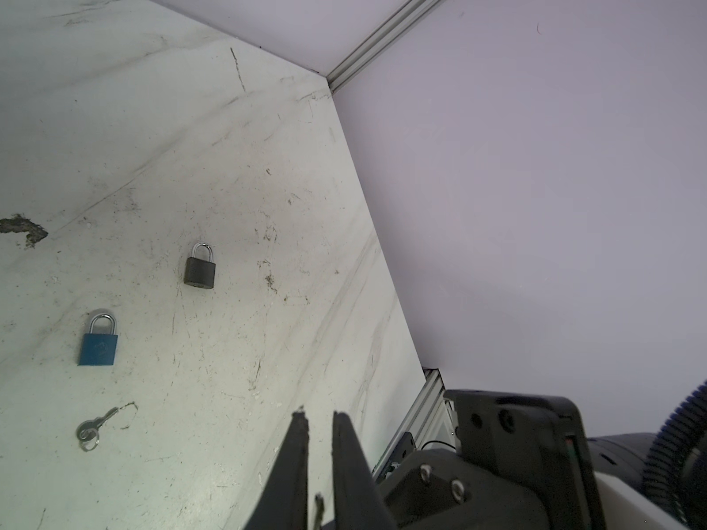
Seen from the camera, pixel <222, 97> lies at a depth of 42.3 centimetres.
Judging by eye, pixel <29, 204> is 22.6 centimetres from the camera.
Pixel <44, 454> appears at a camera distance of 20.3 centimetres.
Of pixel <554, 142> and pixel <248, 423>, nearest the camera position is pixel <248, 423>.
Pixel <367, 305> lies at roughly 60.0 centimetres from the camera.
